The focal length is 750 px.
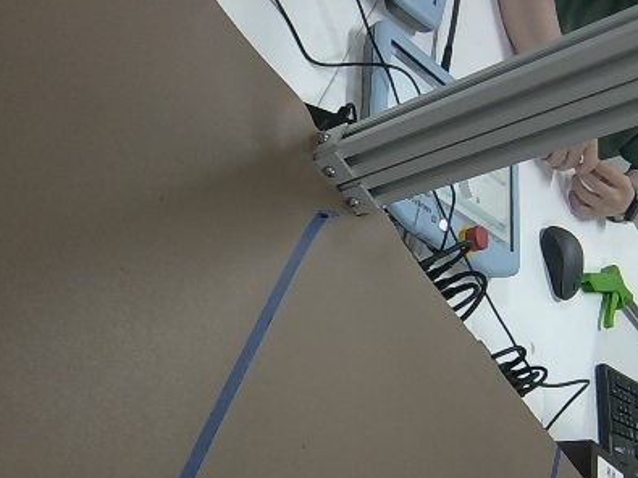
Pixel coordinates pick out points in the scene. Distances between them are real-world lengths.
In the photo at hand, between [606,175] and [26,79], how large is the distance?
38.26 inches

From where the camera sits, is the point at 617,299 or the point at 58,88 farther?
the point at 617,299

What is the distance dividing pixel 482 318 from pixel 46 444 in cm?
63.9

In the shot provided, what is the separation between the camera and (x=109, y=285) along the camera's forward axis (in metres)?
0.42

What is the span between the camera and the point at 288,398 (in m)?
0.50

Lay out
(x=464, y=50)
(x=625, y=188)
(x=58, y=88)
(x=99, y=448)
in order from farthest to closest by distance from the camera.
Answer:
(x=625, y=188)
(x=464, y=50)
(x=58, y=88)
(x=99, y=448)

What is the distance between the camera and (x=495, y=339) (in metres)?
0.92

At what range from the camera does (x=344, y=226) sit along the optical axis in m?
0.58

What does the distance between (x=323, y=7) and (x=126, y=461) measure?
0.56 m

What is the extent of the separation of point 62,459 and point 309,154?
292 millimetres

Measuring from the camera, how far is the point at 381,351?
587 millimetres

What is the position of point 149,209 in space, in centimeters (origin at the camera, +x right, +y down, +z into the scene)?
(-10.1, -1.8, 44.9)

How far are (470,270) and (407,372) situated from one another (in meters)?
0.26

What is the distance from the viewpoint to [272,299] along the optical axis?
1.670 feet

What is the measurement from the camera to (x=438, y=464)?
61.1 centimetres

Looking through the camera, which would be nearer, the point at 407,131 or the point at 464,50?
the point at 407,131

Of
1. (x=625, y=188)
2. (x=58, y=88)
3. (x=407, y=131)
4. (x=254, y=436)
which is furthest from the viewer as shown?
(x=625, y=188)

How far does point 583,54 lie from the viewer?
0.44 metres

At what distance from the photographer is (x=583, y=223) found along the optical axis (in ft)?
4.03

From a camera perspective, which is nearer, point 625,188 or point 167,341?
point 167,341

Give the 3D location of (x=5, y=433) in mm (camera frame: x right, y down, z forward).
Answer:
(-151, 93, 352)

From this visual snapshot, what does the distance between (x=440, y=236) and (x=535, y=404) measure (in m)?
0.30

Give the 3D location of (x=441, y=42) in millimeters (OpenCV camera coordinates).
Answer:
(155, -248, 979)
